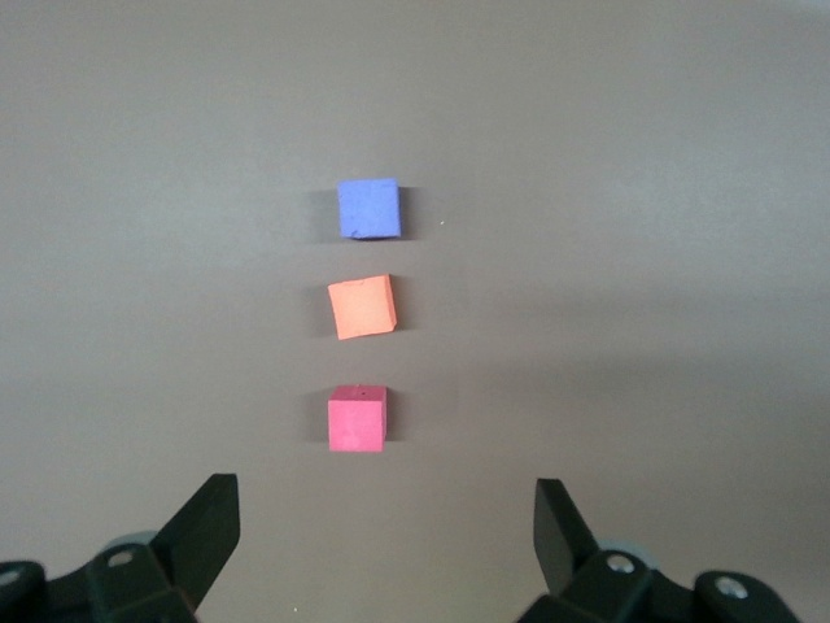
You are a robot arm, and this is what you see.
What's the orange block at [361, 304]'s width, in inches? Around 2.5 in, I'd say.
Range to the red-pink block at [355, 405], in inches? The red-pink block at [355, 405] sits about 21.9 in away.
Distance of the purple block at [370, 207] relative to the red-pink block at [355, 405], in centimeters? Around 21.5 cm, point to point.
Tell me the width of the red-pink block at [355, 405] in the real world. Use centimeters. I'd say 6.3 cm.
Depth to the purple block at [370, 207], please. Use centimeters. That's 52.7 cm.
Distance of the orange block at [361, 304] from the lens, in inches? 21.3 in.
